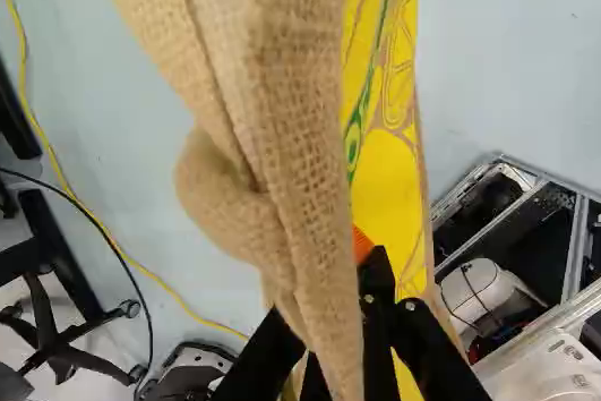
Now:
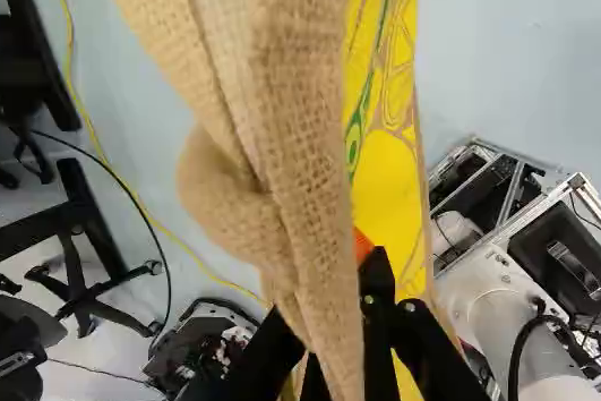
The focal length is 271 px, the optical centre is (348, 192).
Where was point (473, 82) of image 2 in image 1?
[497, 86]
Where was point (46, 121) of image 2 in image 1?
[2, 151]
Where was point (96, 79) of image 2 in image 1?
[54, 100]
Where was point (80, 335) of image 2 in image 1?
[58, 381]
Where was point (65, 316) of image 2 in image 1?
[34, 366]
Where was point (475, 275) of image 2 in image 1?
[536, 374]
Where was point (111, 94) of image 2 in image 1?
[71, 116]
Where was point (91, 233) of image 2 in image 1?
[60, 273]
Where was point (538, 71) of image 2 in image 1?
[575, 72]
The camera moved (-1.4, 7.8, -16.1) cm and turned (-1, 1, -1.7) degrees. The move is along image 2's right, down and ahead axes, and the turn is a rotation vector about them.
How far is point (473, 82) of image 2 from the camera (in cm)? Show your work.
Same point in image 1: (497, 86)
Lens distortion: small
Without the rotation = (497, 86) rotated by (1, -1, 1.7) degrees = (495, 86)
Shift in x = 495 − 473 = 22 px
Pixels from centre = 495 − 348 = 147 px
Depth = (focal length × move right − pixels from centre × move ahead) / shift = (271 × (-1.4) − 147 × (-16.1)) / 22 = (-379.4 − (-2366.7)) / 22 = 1987.3 / 22 = 90.3 cm
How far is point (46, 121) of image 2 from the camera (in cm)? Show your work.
Same point in image 1: (2, 151)
Lens distortion: too large to triangulate
Estimated depth ≈ 102.6 cm
